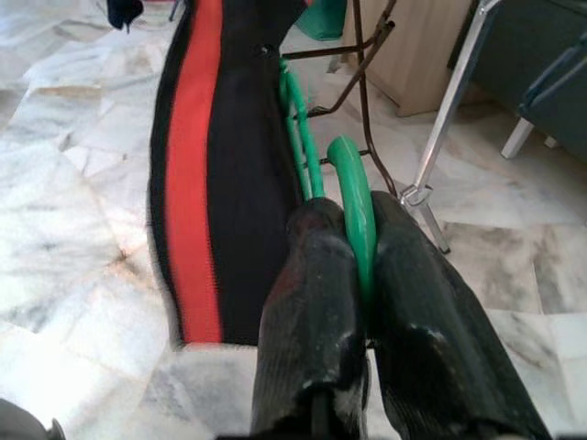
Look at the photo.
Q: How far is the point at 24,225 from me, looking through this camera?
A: 113.6 cm
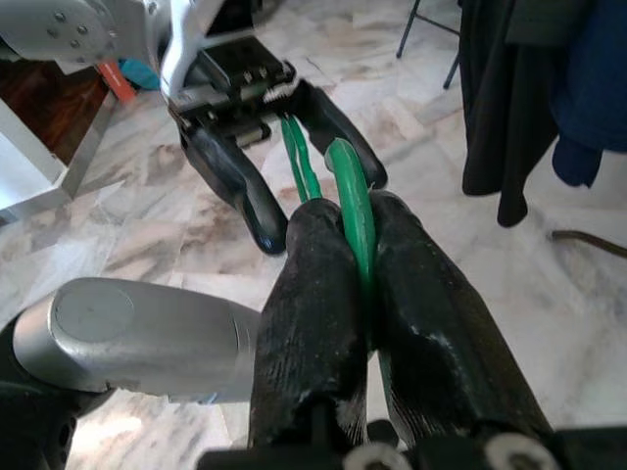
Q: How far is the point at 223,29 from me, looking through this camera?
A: 19.3 cm
